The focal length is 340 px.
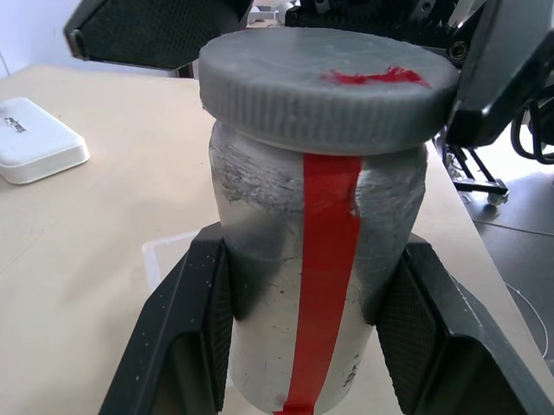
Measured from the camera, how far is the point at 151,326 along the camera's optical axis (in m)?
0.061

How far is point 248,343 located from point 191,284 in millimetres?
29

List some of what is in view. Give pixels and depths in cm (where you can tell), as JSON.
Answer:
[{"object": "grey lid", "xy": [325, 86]}, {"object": "jar", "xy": [321, 258], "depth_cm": 6.2}]

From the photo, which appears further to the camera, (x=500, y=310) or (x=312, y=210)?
(x=500, y=310)

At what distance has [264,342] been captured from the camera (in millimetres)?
81

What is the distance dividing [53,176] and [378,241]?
0.402 m

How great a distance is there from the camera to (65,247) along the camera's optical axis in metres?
0.281

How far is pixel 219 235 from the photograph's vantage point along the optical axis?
80 mm

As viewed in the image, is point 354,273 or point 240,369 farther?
point 240,369

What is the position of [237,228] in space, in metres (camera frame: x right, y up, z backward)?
(-0.007, -0.004, -0.067)

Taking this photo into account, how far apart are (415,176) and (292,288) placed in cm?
3.1

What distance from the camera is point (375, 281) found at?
6.9cm

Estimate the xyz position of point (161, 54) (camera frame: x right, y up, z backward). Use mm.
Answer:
(-27, 37, -80)

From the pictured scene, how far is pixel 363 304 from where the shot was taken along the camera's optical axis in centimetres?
7.3

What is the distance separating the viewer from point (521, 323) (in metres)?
0.226

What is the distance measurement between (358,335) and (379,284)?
0.058ft

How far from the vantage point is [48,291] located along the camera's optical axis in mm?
244

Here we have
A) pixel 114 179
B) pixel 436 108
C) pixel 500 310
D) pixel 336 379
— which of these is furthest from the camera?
pixel 114 179
